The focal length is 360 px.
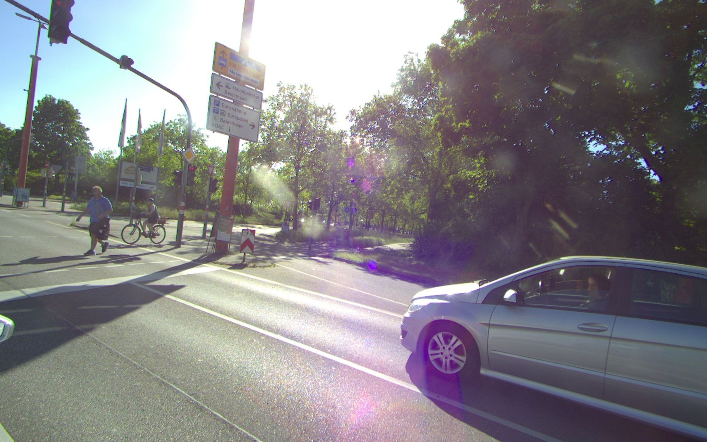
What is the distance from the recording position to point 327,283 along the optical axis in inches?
399

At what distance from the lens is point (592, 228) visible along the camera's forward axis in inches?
553

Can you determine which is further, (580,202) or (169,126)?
(169,126)

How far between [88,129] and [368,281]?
66.3 metres

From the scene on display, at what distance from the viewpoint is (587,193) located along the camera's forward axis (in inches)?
580

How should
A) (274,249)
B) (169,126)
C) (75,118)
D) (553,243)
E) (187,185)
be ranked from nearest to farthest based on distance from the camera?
(187,185) < (553,243) < (274,249) < (169,126) < (75,118)

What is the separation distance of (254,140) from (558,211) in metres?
13.5

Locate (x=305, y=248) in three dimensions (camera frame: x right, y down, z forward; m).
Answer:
(-3.09, 1.05, 22.53)

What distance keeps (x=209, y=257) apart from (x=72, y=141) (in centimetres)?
5688

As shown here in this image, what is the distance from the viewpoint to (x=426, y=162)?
107 ft

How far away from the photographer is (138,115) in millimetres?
36180

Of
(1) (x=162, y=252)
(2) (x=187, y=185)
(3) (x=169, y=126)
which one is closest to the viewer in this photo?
(1) (x=162, y=252)

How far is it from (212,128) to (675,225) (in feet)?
58.0

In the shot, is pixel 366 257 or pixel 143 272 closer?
pixel 143 272

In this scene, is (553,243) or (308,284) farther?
(553,243)

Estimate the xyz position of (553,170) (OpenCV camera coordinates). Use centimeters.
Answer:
(619, -180, 1133)

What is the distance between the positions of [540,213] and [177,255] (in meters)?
15.3

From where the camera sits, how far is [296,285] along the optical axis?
9139mm

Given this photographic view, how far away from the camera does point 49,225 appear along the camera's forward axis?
15855mm

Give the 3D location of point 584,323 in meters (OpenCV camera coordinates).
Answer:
(2.17, 0.85, 3.44)

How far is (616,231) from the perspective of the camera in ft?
49.1

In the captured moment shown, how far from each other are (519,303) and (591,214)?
13387 mm

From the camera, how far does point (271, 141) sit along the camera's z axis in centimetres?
3428
